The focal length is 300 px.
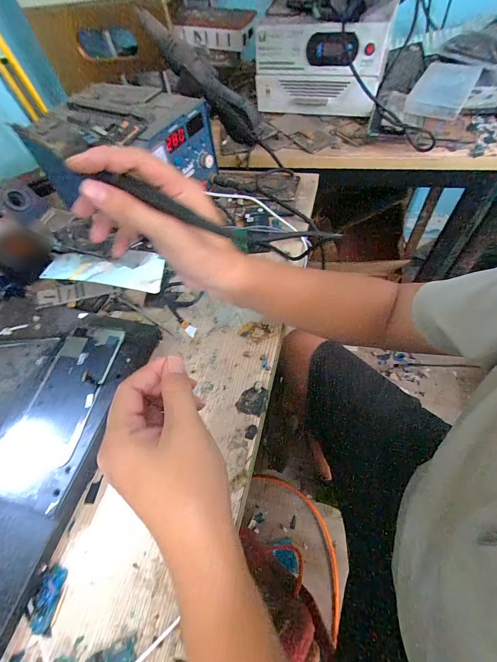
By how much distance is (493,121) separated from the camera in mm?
571

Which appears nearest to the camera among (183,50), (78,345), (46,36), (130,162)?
(130,162)

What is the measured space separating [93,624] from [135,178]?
37.8 centimetres

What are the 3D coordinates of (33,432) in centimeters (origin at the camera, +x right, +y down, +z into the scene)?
(-22.2, 10.5, 31.2)

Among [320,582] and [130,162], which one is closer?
[130,162]

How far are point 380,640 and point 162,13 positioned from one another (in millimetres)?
1046

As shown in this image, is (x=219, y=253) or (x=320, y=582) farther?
(x=320, y=582)

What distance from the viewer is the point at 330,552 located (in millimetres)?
848

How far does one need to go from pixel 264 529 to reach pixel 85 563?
733 mm

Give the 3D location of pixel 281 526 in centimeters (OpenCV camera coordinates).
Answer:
(9.7, 57.9, 89.1)

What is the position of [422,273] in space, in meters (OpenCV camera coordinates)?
(0.474, -0.155, 0.820)

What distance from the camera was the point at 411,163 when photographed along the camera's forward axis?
0.566m

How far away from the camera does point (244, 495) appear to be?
0.297 m

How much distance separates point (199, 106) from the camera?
1.455 feet

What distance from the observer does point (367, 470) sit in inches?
23.65

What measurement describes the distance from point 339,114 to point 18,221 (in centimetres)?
65.4

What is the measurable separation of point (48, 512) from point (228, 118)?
0.559 metres

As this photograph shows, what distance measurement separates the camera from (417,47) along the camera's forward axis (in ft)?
2.290

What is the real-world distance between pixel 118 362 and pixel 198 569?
22.9 cm

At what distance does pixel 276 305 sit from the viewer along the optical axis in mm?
341

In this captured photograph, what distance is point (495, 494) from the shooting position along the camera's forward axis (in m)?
0.237

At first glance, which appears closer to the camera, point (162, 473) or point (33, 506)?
point (162, 473)

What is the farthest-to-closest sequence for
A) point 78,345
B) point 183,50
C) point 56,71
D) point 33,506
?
point 56,71
point 183,50
point 78,345
point 33,506
